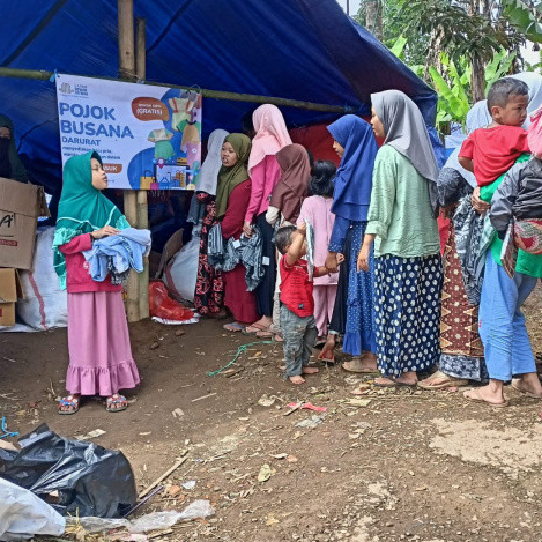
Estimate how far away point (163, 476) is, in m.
3.210
